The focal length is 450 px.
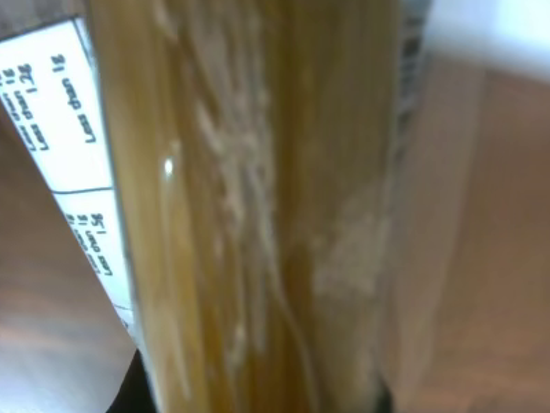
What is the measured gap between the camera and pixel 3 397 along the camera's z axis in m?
0.345

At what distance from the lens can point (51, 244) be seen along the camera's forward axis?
0.367m

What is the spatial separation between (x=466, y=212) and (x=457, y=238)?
2.8cm

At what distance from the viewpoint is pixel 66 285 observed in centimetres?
36.4

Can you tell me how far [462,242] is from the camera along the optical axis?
1.411ft

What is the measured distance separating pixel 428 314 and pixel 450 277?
0.136 feet

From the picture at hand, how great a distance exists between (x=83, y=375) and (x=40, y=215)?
0.135 metres

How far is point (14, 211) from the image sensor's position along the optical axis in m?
0.365

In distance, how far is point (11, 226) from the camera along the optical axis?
1.191 ft

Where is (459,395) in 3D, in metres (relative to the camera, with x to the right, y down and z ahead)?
(0.166, 0.169, 0.408)

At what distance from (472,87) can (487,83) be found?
0.020 metres

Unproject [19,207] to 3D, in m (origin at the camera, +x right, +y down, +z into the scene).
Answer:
(-0.214, 0.001, 0.366)

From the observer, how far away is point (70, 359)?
1.171 feet

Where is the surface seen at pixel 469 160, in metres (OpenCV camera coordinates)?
(0.192, -0.046, 0.444)

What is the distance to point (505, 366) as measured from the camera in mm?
420

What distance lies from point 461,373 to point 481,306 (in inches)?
2.53

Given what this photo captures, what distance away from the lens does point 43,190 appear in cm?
37.1

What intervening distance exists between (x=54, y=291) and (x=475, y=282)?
375 mm
